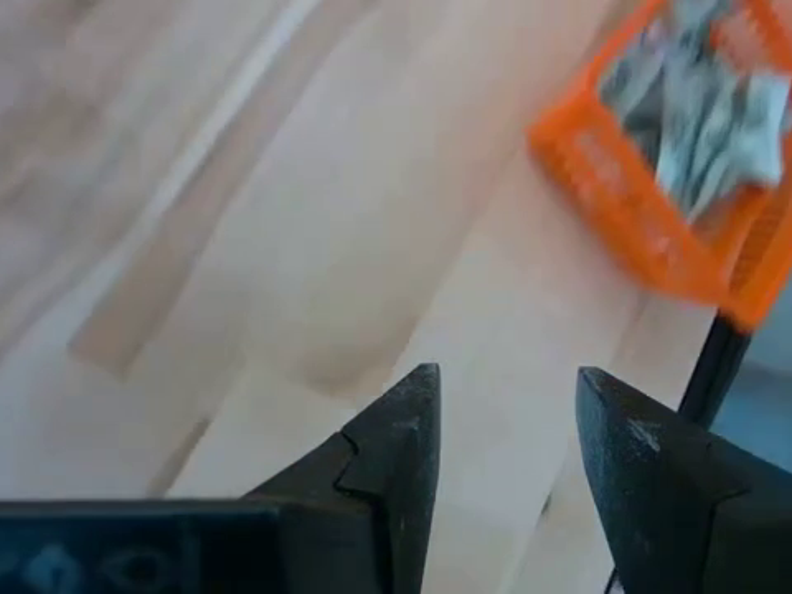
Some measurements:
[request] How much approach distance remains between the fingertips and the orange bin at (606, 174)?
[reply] Approximately 0.100 m.
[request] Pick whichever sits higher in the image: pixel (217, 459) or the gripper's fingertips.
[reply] In the image, the gripper's fingertips appear higher than pixel (217, 459).
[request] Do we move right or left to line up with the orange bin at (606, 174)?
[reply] Easy: right.
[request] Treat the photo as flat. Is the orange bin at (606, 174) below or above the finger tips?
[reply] The orange bin at (606, 174) appears above the finger tips in the photo.
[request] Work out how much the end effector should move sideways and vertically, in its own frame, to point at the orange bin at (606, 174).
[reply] You'd move 0.040 m to the right and 0.033 m up.
